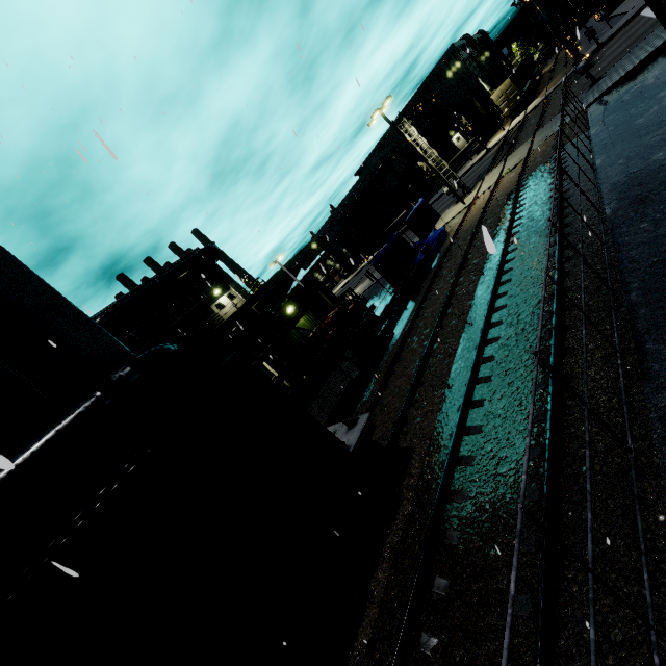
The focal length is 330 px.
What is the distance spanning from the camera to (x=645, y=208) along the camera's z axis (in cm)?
889

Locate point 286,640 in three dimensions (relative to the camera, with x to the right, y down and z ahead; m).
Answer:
(-0.79, 5.27, 5.71)

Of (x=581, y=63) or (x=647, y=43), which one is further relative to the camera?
(x=581, y=63)

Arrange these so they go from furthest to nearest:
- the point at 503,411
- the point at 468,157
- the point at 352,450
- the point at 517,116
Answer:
the point at 468,157 > the point at 517,116 > the point at 352,450 > the point at 503,411

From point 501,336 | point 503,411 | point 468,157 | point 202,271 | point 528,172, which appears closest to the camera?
point 503,411

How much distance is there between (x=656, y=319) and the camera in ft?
20.2

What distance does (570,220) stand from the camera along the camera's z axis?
35.3ft

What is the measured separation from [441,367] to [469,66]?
81372 mm

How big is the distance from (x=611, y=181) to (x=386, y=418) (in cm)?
1067

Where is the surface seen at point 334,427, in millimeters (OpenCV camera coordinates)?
(45, 2709, 9578)

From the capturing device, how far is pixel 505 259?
40.9 feet

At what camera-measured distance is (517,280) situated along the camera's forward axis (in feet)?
35.0

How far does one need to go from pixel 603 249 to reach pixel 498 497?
699 centimetres

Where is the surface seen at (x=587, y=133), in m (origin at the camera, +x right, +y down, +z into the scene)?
(12.27, -9.61, 16.06)

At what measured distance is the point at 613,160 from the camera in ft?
38.9

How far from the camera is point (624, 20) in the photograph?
3092 centimetres

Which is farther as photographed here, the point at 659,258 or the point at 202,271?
the point at 202,271

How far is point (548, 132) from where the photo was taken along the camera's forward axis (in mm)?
22141

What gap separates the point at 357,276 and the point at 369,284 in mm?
22617

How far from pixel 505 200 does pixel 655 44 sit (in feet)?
35.3

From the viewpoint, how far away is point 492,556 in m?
5.03

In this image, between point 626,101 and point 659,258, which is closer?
point 659,258

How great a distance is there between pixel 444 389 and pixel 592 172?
10383 millimetres
